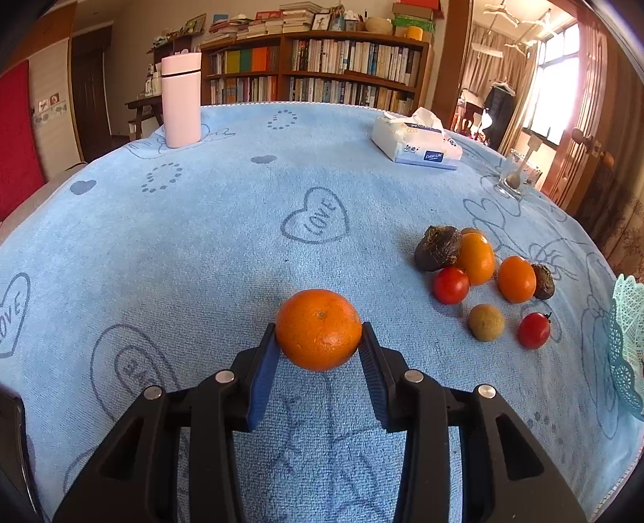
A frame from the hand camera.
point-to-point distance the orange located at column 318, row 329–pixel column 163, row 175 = 25.5 cm
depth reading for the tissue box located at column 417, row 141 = 30.2 cm
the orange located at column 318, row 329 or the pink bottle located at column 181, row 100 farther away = the pink bottle
